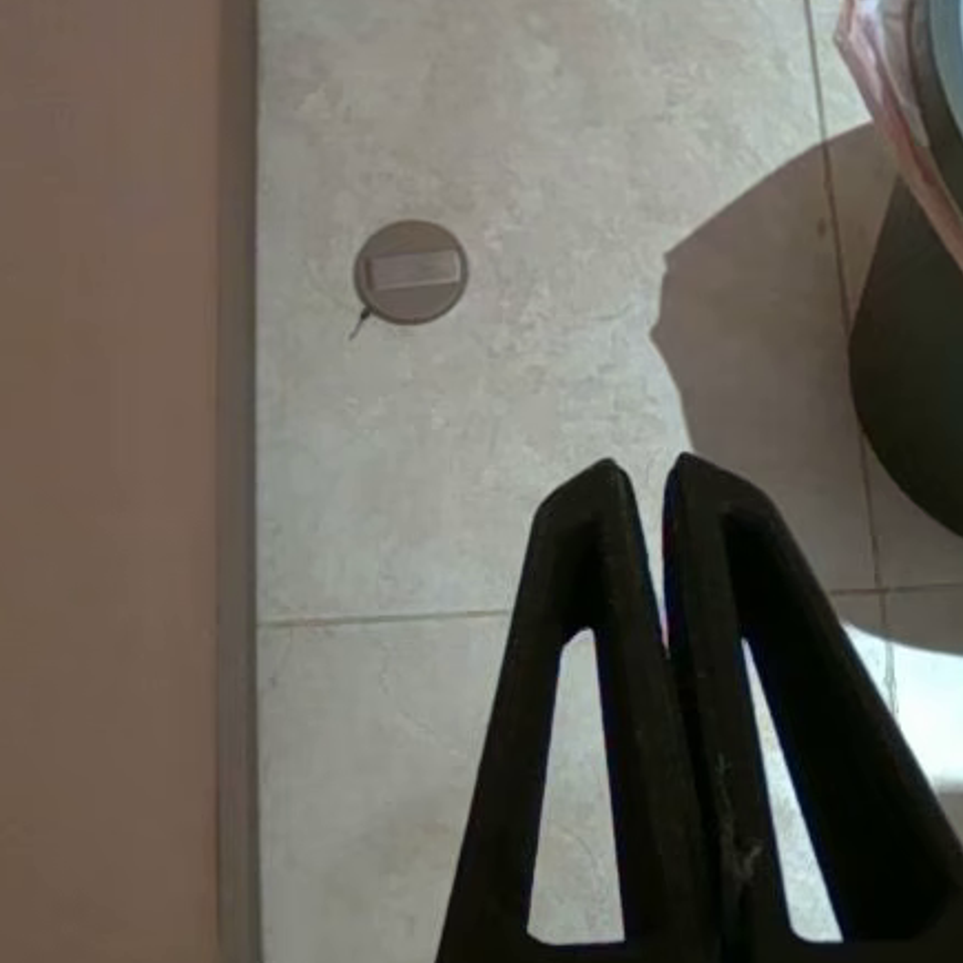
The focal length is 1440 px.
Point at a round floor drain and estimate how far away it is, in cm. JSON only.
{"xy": [406, 268], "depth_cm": 74.6}
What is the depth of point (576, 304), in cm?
73.6
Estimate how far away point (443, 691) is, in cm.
68.0
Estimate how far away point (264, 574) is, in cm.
69.8
